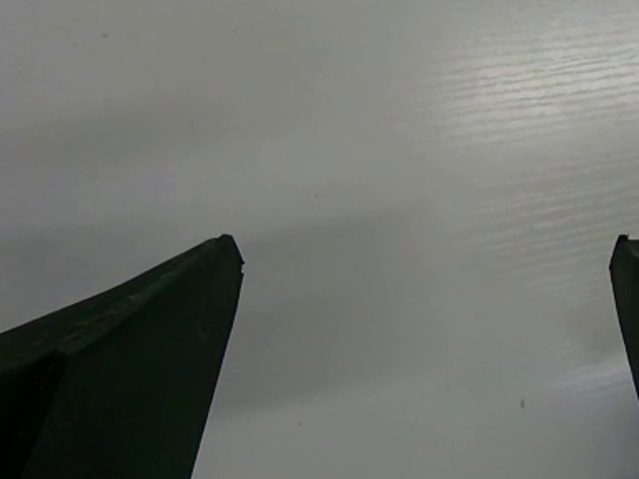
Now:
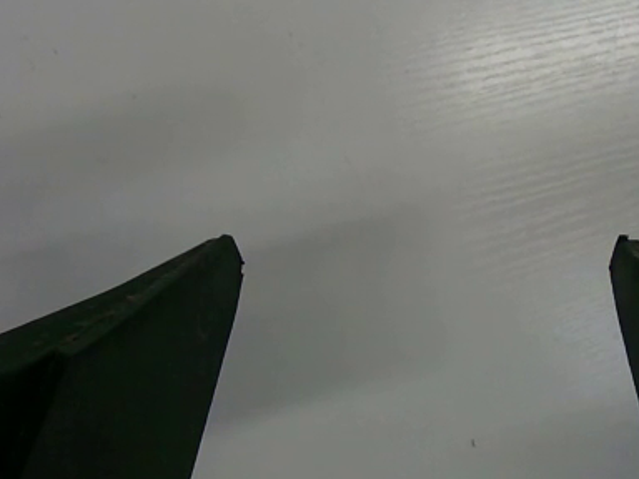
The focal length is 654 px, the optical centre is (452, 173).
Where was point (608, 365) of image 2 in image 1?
out of view
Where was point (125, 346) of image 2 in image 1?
on the gripper
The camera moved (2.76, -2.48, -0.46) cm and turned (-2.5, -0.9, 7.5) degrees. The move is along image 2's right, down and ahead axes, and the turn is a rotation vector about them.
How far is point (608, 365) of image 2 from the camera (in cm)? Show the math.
In image 1: out of view, so can't triangulate
Estimated depth ≈ 29.9 cm
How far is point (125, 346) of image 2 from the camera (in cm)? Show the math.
In image 1: it moves with the camera, so can't triangulate
Estimated depth ≈ 9.8 cm
